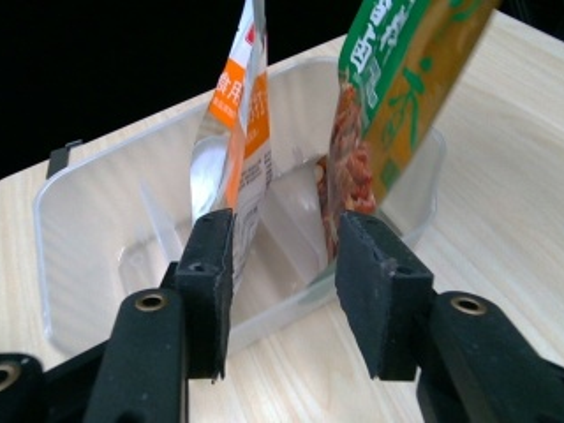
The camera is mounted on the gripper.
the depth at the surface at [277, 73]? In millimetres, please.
281
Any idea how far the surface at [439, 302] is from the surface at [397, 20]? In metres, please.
0.172
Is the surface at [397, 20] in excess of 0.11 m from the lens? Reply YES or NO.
YES
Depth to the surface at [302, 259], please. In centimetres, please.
29.3
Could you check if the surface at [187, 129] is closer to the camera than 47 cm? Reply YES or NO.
YES
